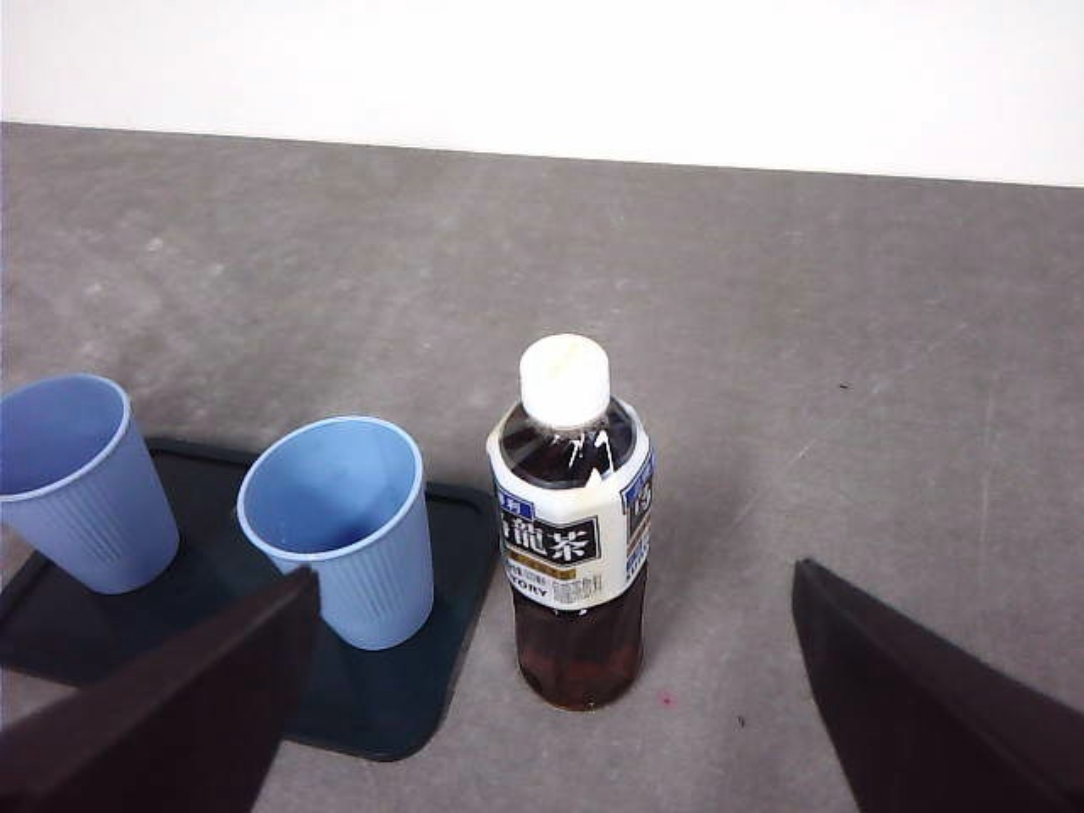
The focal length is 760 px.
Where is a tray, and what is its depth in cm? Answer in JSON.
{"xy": [370, 703], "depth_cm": 38.0}
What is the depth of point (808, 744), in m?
0.36
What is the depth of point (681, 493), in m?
0.47
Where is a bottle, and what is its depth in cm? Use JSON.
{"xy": [569, 453], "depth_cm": 26.2}
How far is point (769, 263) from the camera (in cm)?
62.1
